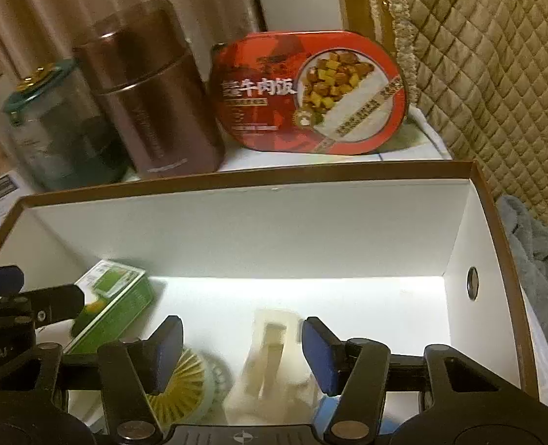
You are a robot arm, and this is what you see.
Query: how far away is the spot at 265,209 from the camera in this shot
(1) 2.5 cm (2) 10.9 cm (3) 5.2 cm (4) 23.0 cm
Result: (4) 23.0 cm
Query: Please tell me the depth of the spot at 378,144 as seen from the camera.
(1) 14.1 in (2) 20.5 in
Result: (1) 14.1 in
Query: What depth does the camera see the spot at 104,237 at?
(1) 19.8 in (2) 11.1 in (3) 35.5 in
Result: (2) 11.1 in
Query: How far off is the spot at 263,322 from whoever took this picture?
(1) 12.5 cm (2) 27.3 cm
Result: (2) 27.3 cm
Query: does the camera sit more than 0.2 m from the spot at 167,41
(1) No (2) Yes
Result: (2) Yes
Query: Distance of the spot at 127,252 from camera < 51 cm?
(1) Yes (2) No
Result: (1) Yes
